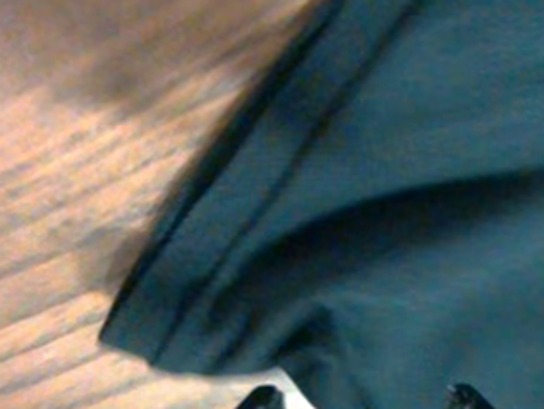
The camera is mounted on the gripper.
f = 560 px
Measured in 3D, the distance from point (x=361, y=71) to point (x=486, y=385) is 4.2 inches.
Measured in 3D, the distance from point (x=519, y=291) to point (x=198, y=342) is 3.8 inches.
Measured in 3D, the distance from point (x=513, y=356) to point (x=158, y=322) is 4.2 inches.
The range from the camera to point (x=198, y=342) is 6.6 inches.
